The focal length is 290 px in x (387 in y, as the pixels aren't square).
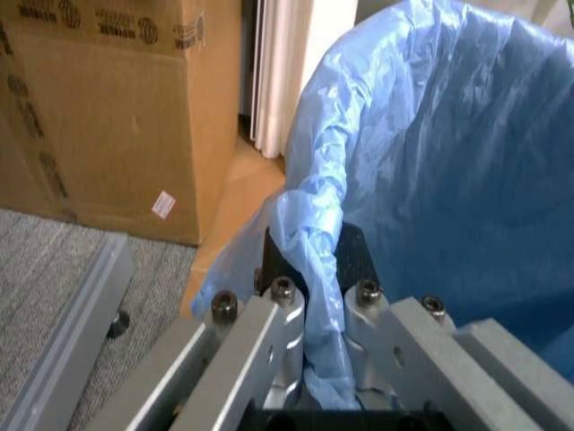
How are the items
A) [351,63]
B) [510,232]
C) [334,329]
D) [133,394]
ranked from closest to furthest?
[133,394] → [334,329] → [351,63] → [510,232]

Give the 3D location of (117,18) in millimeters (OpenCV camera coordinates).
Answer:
(-218, -193, 374)

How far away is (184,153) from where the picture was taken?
474 millimetres

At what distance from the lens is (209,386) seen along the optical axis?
6.2 centimetres

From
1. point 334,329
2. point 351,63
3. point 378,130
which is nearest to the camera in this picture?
point 334,329

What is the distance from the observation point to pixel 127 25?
1.244 ft

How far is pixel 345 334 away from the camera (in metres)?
0.092

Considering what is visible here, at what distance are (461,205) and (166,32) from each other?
1.244 feet

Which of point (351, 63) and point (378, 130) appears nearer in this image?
point (351, 63)

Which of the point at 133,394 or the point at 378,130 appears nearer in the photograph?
the point at 133,394

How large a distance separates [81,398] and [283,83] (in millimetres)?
594

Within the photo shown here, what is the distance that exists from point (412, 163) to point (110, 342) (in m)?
0.480

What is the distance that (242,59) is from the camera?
30.94 inches

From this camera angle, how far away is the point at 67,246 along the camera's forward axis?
1.780ft

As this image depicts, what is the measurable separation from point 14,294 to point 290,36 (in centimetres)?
62.7

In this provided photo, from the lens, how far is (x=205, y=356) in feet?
0.273

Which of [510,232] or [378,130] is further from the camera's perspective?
[510,232]

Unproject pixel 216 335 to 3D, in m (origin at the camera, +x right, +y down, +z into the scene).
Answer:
(-0.021, 0.027, 0.088)

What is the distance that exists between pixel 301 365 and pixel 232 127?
2.185 ft

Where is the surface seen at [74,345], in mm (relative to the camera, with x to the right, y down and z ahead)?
(-256, 118, 350)

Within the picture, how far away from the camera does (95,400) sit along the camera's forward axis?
405 millimetres

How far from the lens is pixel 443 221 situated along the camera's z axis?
0.671 feet

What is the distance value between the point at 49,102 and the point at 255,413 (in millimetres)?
534
